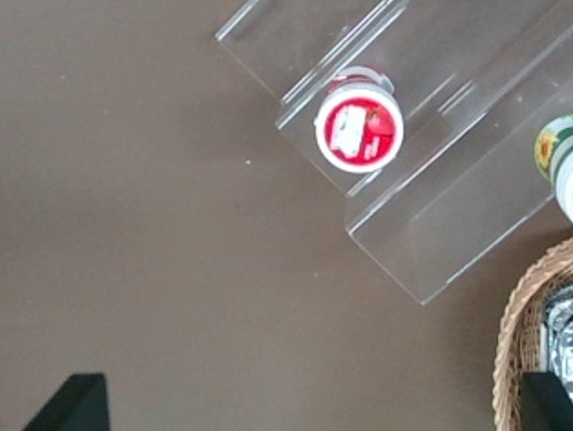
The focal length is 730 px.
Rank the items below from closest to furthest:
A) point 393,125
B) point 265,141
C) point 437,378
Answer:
1. point 393,125
2. point 265,141
3. point 437,378

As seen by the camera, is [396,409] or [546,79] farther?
[396,409]

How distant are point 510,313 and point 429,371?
0.388 ft

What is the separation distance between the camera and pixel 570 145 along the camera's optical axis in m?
0.39

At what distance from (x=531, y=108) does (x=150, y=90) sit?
0.31m

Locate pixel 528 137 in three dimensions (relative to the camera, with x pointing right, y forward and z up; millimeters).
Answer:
(170, 495, 54)

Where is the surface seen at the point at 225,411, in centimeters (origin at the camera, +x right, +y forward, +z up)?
(-5.6, 72.7, -18.4)

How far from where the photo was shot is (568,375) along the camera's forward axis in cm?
60.1

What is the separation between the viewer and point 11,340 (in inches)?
28.37

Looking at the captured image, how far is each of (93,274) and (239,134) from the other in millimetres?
191

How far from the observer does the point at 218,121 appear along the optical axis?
61.3 centimetres

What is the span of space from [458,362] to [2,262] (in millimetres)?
422

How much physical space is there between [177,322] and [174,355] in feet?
0.11

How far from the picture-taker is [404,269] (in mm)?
540

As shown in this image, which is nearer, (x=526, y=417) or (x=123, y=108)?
(x=526, y=417)

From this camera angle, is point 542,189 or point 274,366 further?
point 274,366

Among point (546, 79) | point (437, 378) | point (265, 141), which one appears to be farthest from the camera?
point (437, 378)

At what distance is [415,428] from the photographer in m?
0.71

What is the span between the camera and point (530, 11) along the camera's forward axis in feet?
1.81

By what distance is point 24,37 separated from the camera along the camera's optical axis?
23.77 inches

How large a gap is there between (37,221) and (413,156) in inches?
13.29

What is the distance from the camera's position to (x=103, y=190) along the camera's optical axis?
650 millimetres

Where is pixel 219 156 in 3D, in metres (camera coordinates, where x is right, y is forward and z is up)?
(-0.056, 0.625, 0.051)
